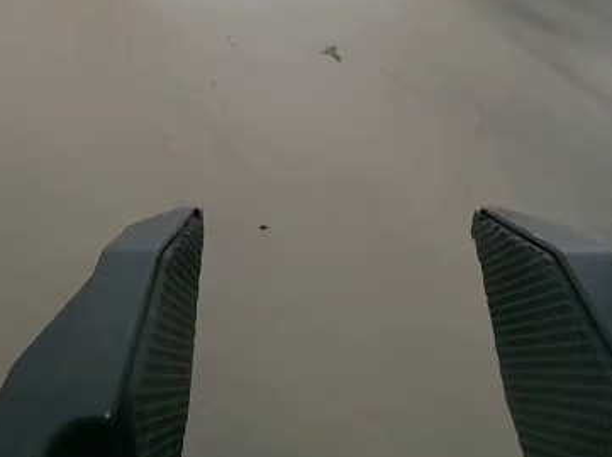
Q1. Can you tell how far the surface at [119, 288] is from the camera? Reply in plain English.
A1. The camera sees the surface at [119, 288] at a depth of 73 mm.

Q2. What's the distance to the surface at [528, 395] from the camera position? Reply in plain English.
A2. The surface at [528, 395] is at a depth of 84 mm.

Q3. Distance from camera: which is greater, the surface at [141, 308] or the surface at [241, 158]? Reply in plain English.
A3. Comparing how far the surface at [141, 308] and the surface at [241, 158] are from the camera, the farther is the surface at [241, 158].

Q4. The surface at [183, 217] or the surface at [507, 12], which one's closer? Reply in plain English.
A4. Looking at the surface at [507, 12] and the surface at [183, 217], the camera sits closer to the surface at [183, 217].

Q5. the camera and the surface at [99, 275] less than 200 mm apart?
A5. yes

